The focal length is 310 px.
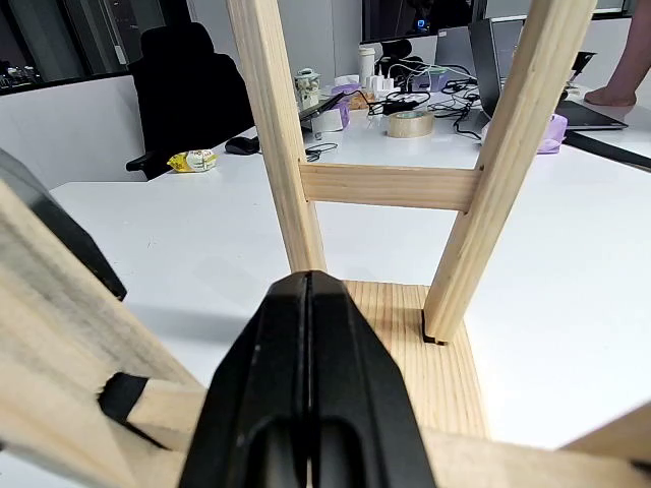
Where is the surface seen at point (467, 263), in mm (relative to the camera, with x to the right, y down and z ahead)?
(96, 1, 197)

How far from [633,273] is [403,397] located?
0.356 m

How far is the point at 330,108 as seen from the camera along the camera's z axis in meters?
0.869

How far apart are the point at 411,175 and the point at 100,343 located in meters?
0.172

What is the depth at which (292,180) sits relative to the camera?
0.630 feet

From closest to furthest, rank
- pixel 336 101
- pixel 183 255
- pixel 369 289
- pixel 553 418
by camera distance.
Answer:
pixel 553 418 < pixel 369 289 < pixel 183 255 < pixel 336 101

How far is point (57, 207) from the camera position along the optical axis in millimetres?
98

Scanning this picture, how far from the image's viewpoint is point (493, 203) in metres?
0.174

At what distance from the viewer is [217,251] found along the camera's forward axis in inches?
15.97

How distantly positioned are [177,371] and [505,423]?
19.6cm

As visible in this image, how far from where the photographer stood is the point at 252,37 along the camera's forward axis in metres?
0.152

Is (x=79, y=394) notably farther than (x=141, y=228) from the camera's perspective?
No

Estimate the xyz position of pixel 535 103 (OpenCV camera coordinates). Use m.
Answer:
(0.102, -0.073, 0.143)

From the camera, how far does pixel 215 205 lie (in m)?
0.537

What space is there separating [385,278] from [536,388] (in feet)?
0.504

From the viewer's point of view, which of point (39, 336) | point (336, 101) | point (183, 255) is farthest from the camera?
point (336, 101)

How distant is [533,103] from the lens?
0.143 metres

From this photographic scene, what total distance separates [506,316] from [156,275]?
37.3cm

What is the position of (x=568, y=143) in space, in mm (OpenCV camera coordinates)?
(483, -226, 590)

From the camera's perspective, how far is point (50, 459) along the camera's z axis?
0.067 metres

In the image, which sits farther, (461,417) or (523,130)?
(461,417)

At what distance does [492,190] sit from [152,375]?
0.181 m

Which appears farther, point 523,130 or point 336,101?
point 336,101
